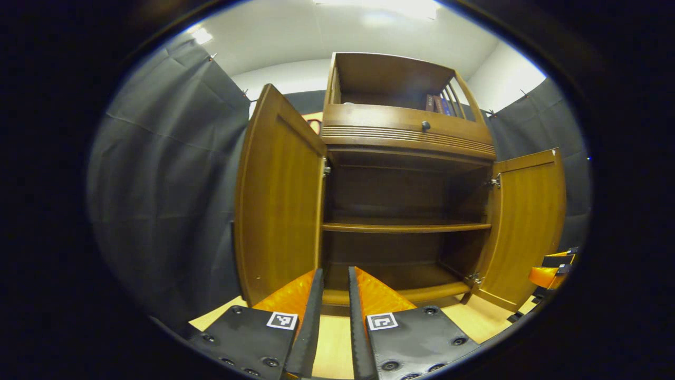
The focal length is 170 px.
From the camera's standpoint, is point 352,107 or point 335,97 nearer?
point 352,107

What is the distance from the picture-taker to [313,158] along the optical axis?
0.351 meters

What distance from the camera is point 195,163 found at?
581mm

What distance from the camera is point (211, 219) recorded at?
2.328 ft

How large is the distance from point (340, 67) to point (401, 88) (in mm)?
363

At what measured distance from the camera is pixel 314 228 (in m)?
0.389

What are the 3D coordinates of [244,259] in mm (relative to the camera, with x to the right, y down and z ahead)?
(-85, 70, 127)

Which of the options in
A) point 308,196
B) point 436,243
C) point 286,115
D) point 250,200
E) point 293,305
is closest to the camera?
point 293,305

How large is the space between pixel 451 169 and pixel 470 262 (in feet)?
1.413

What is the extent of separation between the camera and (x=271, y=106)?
0.521 feet

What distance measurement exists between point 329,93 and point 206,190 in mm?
765

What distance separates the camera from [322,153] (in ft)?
1.316

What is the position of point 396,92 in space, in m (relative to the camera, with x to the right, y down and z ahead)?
(0.342, -0.655, 0.765)

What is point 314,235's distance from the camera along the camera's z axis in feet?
1.283

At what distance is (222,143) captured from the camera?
77.4 cm

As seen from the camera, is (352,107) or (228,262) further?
(228,262)

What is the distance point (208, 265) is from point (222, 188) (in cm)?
51.1

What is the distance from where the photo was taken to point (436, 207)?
0.731 m

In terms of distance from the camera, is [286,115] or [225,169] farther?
[225,169]

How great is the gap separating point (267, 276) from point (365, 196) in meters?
0.642

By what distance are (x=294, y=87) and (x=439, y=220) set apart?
1.544m

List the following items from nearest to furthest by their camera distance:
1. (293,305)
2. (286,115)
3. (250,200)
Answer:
(293,305) → (250,200) → (286,115)

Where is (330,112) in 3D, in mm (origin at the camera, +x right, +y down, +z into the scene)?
(-17, -268, 444)
